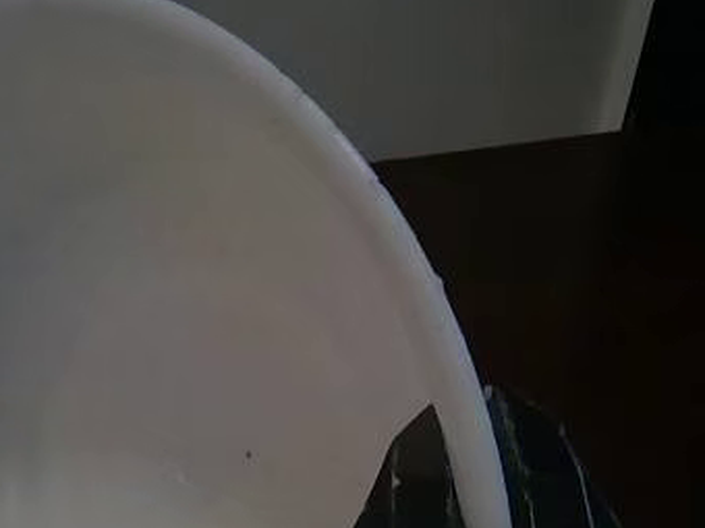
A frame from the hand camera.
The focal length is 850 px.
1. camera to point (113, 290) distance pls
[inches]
5.3 in
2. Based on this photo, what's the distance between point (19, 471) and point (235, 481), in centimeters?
4.3 cm
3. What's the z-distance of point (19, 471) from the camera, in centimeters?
14.6 cm
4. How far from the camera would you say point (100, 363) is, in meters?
0.138 m
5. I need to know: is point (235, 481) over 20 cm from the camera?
no
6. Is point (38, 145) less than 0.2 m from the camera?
yes
